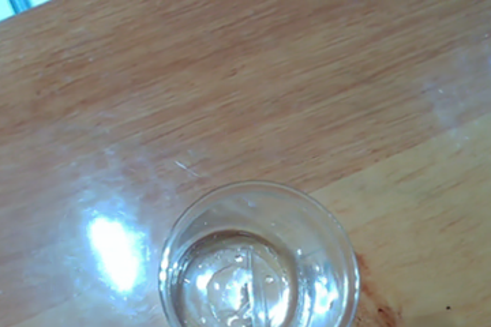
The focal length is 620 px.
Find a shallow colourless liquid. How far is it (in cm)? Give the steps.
Location: (235, 285)
Endpoints: (177, 312), (294, 269)
Size in the image = √((294 - 177)² + (312 - 269)²) = 125 px
Physical size ≈ 7.0 cm
Depth = focal length × physical size / size in the image = 620 × 7.0 / 125 = 34.7 cm
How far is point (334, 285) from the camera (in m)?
0.335
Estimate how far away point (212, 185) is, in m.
0.352
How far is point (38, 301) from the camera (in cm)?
34.3
